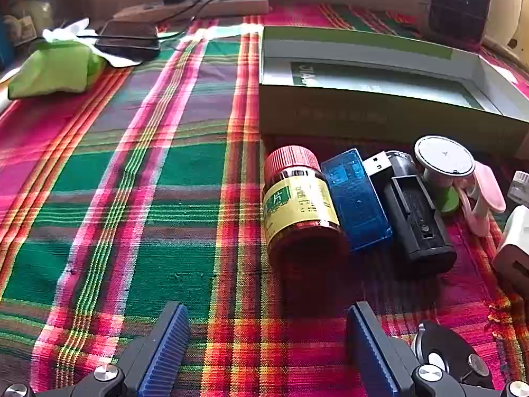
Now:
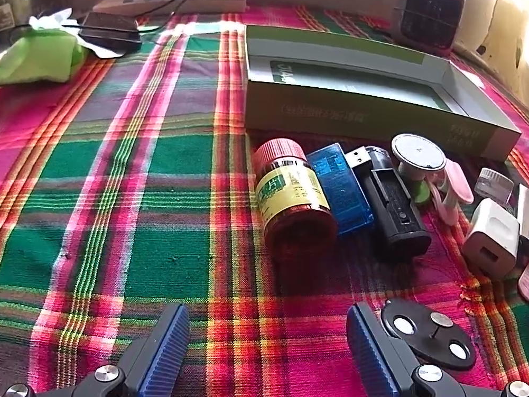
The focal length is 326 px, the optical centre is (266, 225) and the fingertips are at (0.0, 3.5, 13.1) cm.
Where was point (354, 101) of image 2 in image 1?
[377, 102]
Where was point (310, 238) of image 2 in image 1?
[320, 255]
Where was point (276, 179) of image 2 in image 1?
[281, 192]
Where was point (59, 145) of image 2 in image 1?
[72, 157]
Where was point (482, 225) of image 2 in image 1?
[515, 237]
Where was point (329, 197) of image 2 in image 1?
[342, 209]
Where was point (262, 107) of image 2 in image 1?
[277, 112]
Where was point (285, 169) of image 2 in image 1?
[292, 180]
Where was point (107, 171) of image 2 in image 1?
[116, 183]
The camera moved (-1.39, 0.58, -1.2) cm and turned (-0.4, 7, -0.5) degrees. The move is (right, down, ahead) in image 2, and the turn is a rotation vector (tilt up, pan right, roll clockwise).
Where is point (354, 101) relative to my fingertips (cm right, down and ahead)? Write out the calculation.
Match in image 1: (377, 102)
Lens distortion: large, but it has little effect on this depth
Corrected for the turn = (377, 102) rotated by (0.4, -7, 0.5) degrees = (335, 104)
Disparity in x = 335 − 354 = -19 px
Pixels from centre = 335 − 266 = 69 px
Depth = (focal length × move right − pixels from centre × move ahead) ÷ disparity = (326 × (-1.39) − 69 × (-1.2)) ÷ (-19) = (-453.14 − (-82.8)) ÷ (-19) = -370.34 ÷ (-19) = 19.5 cm
Right of the camera ≈ 5.7 cm
Down from the camera ≈ -8.0 cm
From the fingertips = (right, down, depth) − fingertips = (5.7, -8.0, 19.5) − (0.0, 3.5, 13.1) = (5.7, -11.5, 6.4) cm
Would closing now pinch that exact spot? no
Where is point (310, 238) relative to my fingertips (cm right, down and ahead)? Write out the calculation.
Match in image 1: (320, 255)
Lens distortion: small
Corrected for the turn = (320, 255) rotated by (0.4, -7, 0.5) degrees = (279, 253)
Disparity in x = 279 − 310 = -31 px
Pixels from centre = 279 − 266 = 13 px
Depth = (focal length × move right − pixels from centre × move ahead) ÷ disparity = (326 × (-1.39) − 13 × (-1.2)) ÷ (-31) = (-453.14 − (-15.6)) ÷ (-31) = -437.54 ÷ (-31) = 14.1 cm
Right of the camera = (x − centre x) × depth ÷ focal length = (310 − 266) × 14.1 ÷ 326 = 1.9 cm
Down from the camera = (y − centre y) × depth ÷ focal length = (238 − 225) × 14.1 ÷ 326 = 0.6 cm
From the fingertips = (right, down, depth) − fingertips = (1.9, 0.6, 14.1) − (0.0, 3.5, 13.1) = (1.9, -2.9, 1.0) cm
Would closing now pinch that exact spot? no
